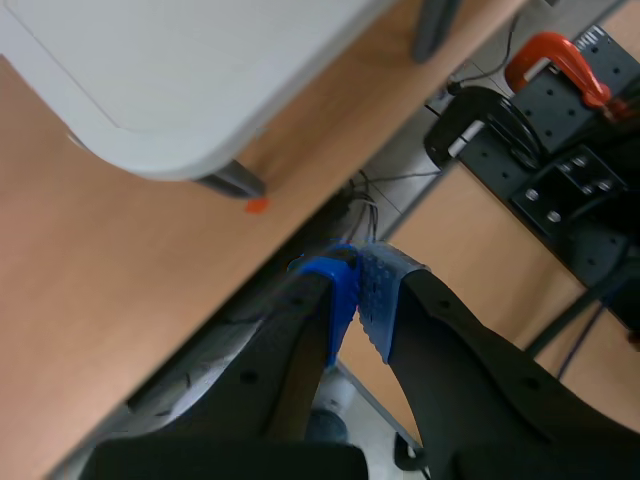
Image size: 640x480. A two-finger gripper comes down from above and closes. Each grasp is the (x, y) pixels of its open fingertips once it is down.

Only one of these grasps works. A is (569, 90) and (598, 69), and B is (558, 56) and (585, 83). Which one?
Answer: A

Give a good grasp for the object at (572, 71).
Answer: [[554, 81], [587, 56]]

